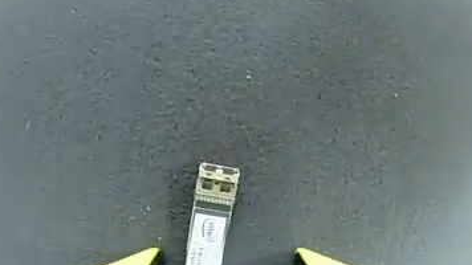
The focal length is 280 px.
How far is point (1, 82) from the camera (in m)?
0.10
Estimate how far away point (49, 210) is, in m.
0.10
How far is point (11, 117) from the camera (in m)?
0.10
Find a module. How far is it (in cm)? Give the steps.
Location: (210, 249)
Opposite edges: (188, 232), (225, 238)
Size in pixels = √((225 - 188)² + (238 - 232)²) = 37 px
Real size ≈ 1.3 cm
Depth = focal length · real size / size in pixels = 280 · 1.3 / 37 = 9.8 cm
